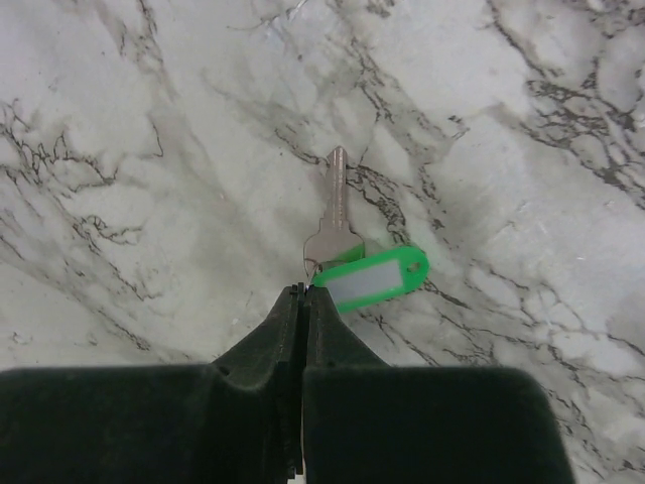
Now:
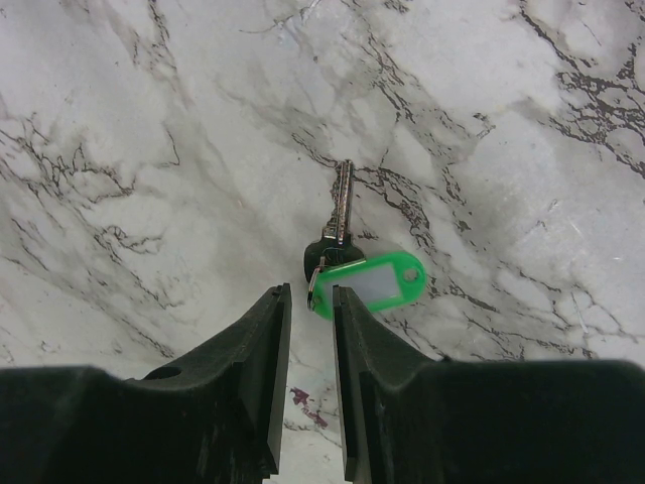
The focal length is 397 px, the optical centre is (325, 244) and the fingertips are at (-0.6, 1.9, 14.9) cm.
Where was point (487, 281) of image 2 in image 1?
[459, 278]
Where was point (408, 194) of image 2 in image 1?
[386, 191]
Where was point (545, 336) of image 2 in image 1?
[513, 332]
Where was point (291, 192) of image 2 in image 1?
[273, 186]
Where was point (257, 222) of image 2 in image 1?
[238, 215]
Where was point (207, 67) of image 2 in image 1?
[193, 60]
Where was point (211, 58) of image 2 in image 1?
[197, 53]
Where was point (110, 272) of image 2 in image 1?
[88, 263]
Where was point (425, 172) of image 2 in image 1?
[402, 171]
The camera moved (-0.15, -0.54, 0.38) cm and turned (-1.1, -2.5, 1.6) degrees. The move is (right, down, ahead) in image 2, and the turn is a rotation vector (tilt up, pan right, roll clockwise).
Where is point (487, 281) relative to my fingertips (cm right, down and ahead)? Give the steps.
In image 1: (459, 278)
Lens distortion: small
With the camera's turn undone = (459, 278) rotated by (1.1, 2.5, -1.6) degrees = (479, 267)
Parallax in y = 267 − 281 = -14 px
Pixels from centre = 267 − 244 = 23 px
Depth = (focal length × move down − pixels from centre × move ahead) ÷ parallax = (397 × (-0.54) − 23 × 0.38) ÷ (-14) = (-214.38 − 8.74) ÷ (-14) = -223.12 ÷ (-14) = 15.9 cm
Right of the camera = (x − centre x) × depth ÷ focal length = (487 − 325) × 15.9 ÷ 397 = 6.5 cm
Down from the camera = (y − centre y) × depth ÷ focal length = (281 − 244) × 15.9 ÷ 397 = 1.5 cm
From the fingertips = (right, down, depth) − fingertips = (6.5, 1.5, 15.9) − (-0.6, 1.9, 14.9) = (7.1, -0.4, 1.0) cm
Is that point where the fingertips would close? no
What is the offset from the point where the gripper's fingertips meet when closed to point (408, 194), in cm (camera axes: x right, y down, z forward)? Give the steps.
In image 1: (386, 191)
Lens distortion: small
With the camera's turn undone = (386, 191) rotated by (1.1, 2.5, -1.6) degrees = (402, 181)
Parallax in y = 181 − 194 = -13 px
Pixels from centre = 181 − 244 = -63 px
Depth = (focal length × move down − pixels from centre × move ahead) ÷ parallax = (397 × (-0.54) − (-63) × 0.38) ÷ (-13) = (-214.38 − (-23.94)) ÷ (-13) = -190.44 ÷ (-13) = 14.6 cm
Right of the camera = (x − centre x) × depth ÷ focal length = (408 − 325) × 14.6 ÷ 397 = 3.1 cm
Down from the camera = (y − centre y) × depth ÷ focal length = (194 − 244) × 14.6 ÷ 397 = -1.8 cm
From the fingertips = (right, down, depth) − fingertips = (3.1, -1.8, 14.6) − (-0.6, 1.9, 14.9) = (3.7, -3.7, -0.3) cm
Is that point where the fingertips would close? no
